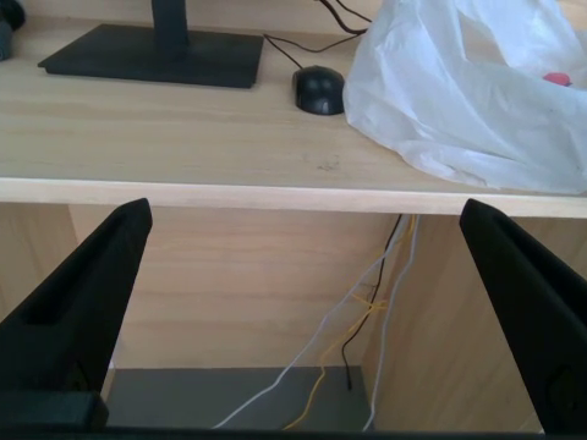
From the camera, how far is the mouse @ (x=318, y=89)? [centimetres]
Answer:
Approx. 38.9 centimetres
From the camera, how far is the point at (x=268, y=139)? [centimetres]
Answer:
Approx. 33.8 centimetres
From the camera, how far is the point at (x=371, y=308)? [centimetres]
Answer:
Approx. 102.3 centimetres
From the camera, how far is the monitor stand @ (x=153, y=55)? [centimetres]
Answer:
Approx. 46.8 centimetres
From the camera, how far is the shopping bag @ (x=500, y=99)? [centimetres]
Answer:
Approx. 27.0 centimetres
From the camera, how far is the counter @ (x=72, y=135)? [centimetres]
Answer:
Approx. 31.6 centimetres
